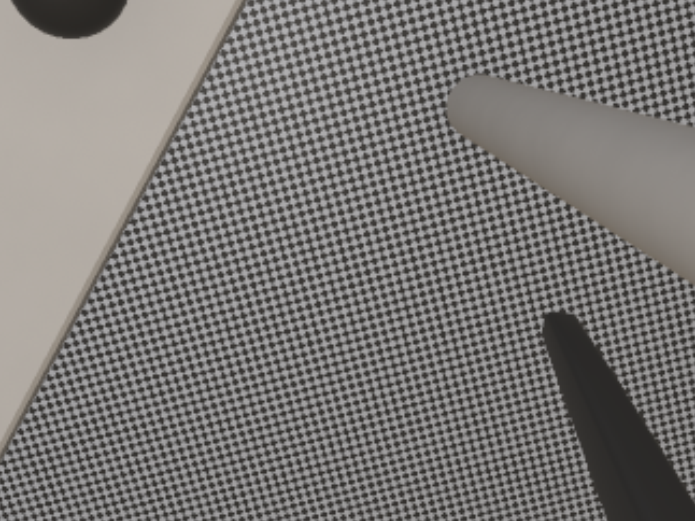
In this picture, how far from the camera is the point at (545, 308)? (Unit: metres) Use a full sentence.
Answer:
From where the picture was taken, the point at (545, 308) is about 1.195 m away.
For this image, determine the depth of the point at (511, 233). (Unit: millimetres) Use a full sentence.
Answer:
The z-distance from the camera to the point at (511, 233) is 1158 mm.
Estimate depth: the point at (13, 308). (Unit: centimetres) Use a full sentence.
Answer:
The camera is separated from the point at (13, 308) by 30.6 cm.
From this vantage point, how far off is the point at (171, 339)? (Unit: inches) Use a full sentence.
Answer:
The depth of the point at (171, 339) is 46.0 in.
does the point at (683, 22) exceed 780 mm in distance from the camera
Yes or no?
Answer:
Yes
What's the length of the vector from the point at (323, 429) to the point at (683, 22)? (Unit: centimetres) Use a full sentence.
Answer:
The distance from the point at (323, 429) to the point at (683, 22) is 76.5 cm.
